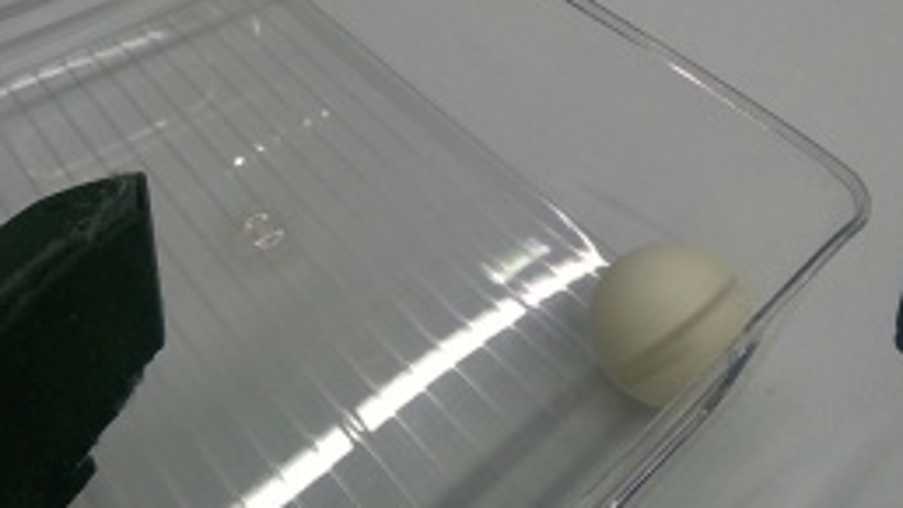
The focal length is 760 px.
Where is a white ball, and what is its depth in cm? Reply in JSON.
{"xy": [670, 303], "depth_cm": 17.6}
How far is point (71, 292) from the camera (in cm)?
6.8
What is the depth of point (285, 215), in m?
0.24
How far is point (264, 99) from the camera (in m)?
0.28
